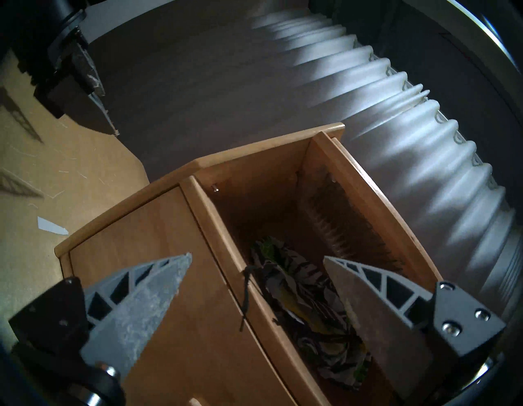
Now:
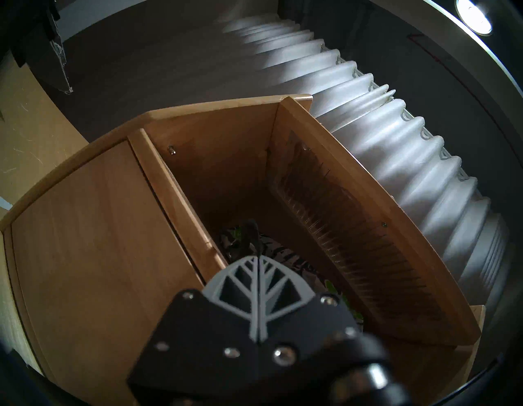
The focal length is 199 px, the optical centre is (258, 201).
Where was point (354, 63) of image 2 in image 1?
[387, 60]
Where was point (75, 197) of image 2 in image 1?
[136, 235]
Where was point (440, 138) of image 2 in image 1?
[473, 143]
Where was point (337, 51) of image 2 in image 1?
[370, 47]
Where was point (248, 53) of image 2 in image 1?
[280, 50]
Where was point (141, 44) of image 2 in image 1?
[172, 40]
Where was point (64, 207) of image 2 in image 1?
[126, 243]
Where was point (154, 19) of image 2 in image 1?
[184, 16]
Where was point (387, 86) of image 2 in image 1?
[421, 86]
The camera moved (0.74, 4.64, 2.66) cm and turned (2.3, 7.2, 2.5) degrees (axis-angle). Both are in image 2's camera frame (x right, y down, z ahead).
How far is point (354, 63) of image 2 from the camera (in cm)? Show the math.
In image 1: (387, 60)
Lens distortion: too large to triangulate
Depth by eye ≈ 165.3 cm
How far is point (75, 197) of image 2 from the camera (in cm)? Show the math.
In image 1: (136, 235)
Lens distortion: too large to triangulate
Depth by eye ≈ 13.0 cm
